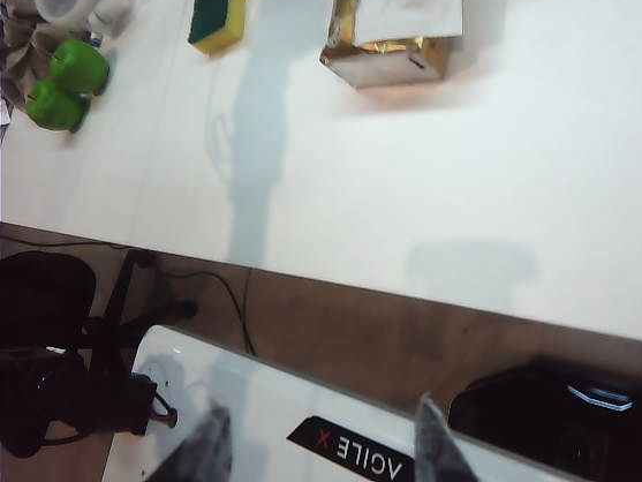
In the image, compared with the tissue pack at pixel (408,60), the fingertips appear lower.
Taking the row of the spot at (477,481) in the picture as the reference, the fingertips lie above it.
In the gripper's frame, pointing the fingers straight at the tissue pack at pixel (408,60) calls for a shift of 3 cm to the right and 4 cm down.
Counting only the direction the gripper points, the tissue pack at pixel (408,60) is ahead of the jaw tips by 34 cm.
